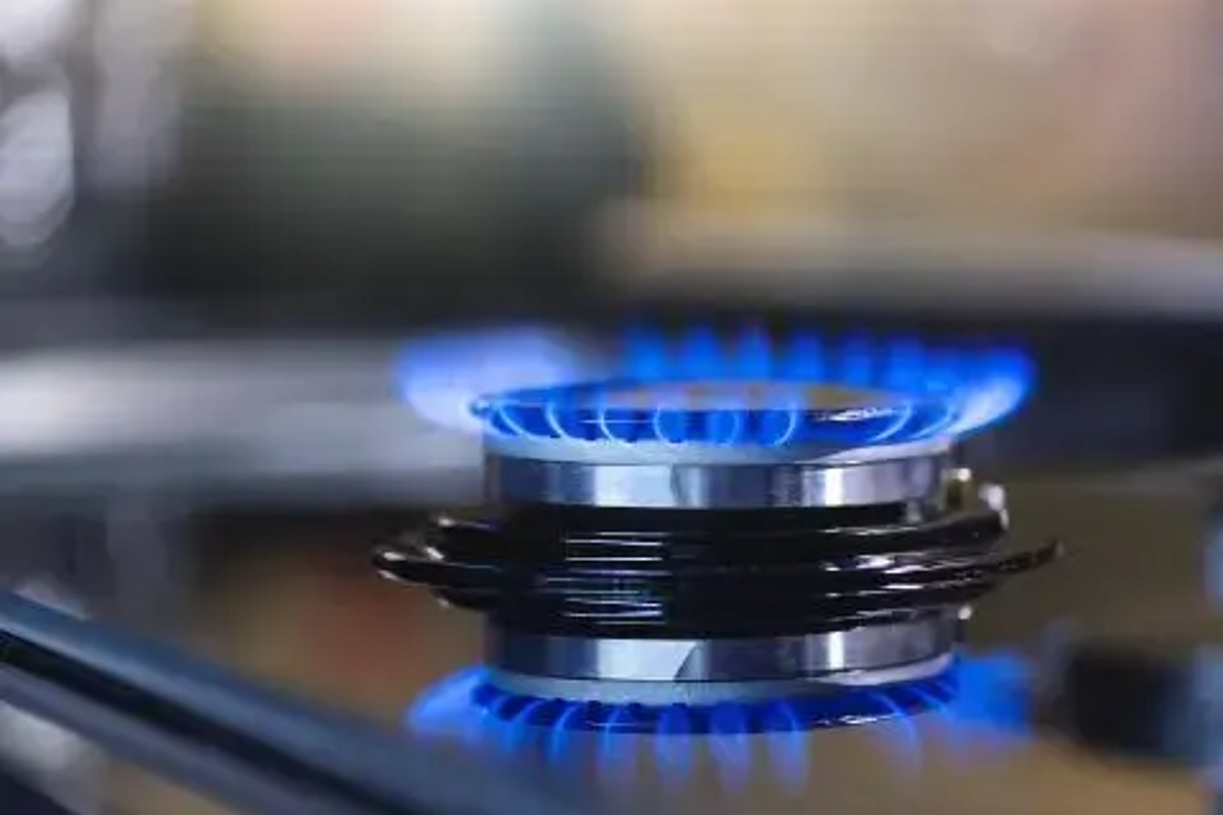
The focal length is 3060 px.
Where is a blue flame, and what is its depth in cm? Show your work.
Position in the image: (707, 355)
Endpoints: (396, 380), (1028, 390)
Span in pixels = √((1028 − 396)² + (390 − 380)²) = 632 px
Actual span ≈ 9.5 cm
Depth = focal length × actual span ÷ span in pixels = 3060 × 9.5 ÷ 632 = 46.0 cm
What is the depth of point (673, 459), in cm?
39.6
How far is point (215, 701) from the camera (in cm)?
36.0
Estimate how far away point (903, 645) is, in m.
0.38
